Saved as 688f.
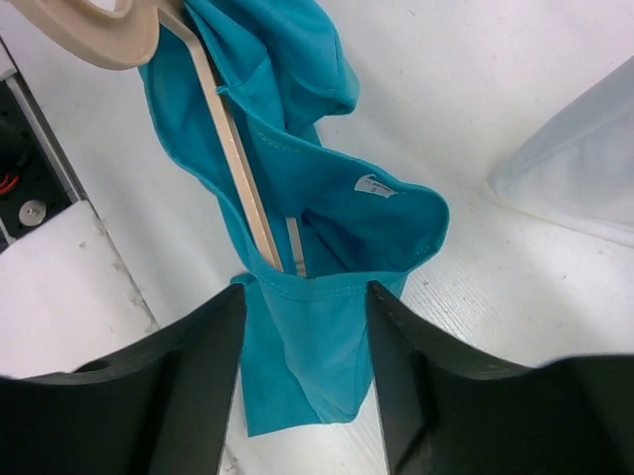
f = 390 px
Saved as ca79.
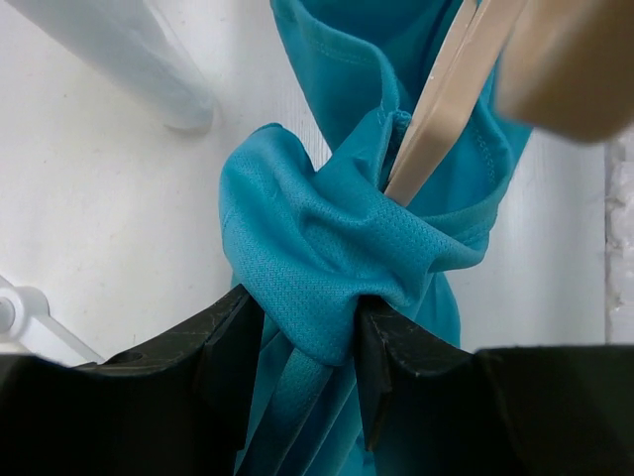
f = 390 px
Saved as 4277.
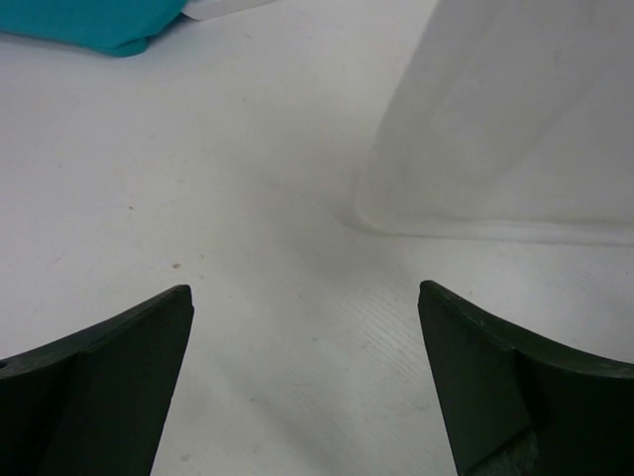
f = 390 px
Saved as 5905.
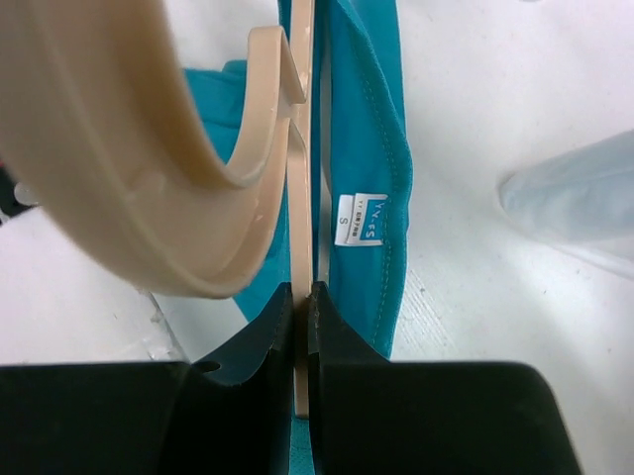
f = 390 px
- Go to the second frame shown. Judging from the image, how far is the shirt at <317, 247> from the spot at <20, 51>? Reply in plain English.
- About 52.7 centimeters apart.
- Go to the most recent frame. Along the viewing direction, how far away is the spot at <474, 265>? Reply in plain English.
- The spot at <474, 265> sits about 41.0 centimeters away.
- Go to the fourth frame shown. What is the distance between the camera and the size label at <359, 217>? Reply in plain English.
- Approximately 20.3 centimeters.
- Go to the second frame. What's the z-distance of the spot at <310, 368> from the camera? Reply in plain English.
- Maybe 11.3 centimeters.
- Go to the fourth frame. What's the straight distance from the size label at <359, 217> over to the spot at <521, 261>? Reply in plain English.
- 28.8 centimeters
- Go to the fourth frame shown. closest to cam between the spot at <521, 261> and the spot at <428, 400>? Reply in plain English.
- Closer: the spot at <428, 400>
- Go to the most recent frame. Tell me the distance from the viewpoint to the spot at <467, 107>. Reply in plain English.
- It's roughly 43.8 centimeters from the lens.
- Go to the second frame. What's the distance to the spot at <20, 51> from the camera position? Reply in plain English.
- 44.6 centimeters.
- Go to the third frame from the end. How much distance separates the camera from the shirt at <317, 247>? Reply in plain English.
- 11.8 centimeters.
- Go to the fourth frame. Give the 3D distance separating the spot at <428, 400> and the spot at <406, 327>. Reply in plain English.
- roughly 38.3 centimeters
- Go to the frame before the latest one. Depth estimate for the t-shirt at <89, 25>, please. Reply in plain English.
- Its depth is about 38.0 centimeters.
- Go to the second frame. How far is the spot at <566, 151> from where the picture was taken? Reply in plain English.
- Close to 32.1 centimeters.
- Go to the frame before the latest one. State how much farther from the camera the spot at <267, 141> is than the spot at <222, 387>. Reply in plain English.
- It's 7.2 centimeters farther away.
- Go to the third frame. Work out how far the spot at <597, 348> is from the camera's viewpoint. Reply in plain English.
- Around 30.1 centimeters.
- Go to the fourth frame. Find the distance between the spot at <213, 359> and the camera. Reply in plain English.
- The depth is 7.8 centimeters.
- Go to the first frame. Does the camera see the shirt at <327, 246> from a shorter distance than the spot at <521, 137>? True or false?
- True.
